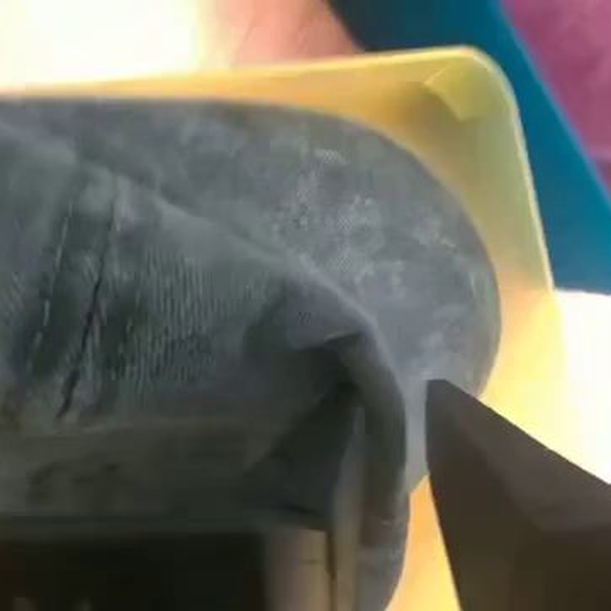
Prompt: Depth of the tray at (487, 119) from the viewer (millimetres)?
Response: 158

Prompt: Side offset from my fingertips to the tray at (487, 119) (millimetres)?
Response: right: 30

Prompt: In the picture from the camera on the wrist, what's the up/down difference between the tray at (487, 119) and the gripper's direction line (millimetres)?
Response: up: 51

